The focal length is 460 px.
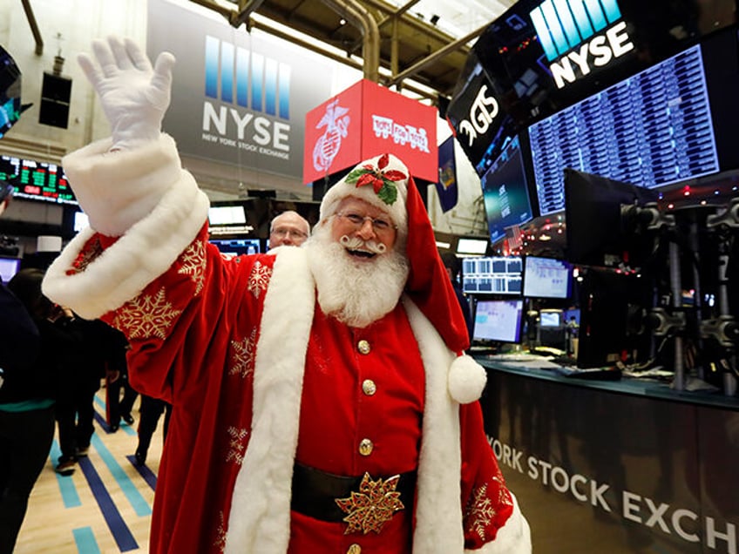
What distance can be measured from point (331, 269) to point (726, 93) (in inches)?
107

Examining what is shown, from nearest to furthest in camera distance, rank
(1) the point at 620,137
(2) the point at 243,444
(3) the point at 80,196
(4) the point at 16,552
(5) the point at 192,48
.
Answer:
(3) the point at 80,196 → (2) the point at 243,444 → (4) the point at 16,552 → (1) the point at 620,137 → (5) the point at 192,48

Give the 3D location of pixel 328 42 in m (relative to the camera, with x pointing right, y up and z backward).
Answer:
(-0.62, 3.58, -6.93)

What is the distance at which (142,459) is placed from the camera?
395 cm

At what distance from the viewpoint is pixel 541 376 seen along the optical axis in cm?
231

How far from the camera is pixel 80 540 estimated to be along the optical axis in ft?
8.89

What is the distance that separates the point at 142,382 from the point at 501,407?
2111 millimetres

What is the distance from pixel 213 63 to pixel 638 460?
6.97 m

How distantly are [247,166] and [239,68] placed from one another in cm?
143

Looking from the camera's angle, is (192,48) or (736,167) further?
(192,48)

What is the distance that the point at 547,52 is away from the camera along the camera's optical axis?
3.47 m

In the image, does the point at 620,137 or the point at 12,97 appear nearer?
the point at 620,137

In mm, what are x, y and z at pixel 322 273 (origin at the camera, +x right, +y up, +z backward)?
(-135, 9, -1290)

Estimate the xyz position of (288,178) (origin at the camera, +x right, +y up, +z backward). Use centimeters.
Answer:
(-135, 164, -753)

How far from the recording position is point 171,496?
3.54 ft

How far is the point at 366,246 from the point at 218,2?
7.07 metres

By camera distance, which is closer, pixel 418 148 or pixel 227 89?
pixel 418 148

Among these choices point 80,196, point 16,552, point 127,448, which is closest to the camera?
point 80,196

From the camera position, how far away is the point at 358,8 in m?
5.19

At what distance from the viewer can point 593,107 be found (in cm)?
337

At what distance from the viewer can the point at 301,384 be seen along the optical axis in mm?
1085

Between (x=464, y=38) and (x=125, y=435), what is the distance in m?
6.10

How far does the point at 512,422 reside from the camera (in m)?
2.52
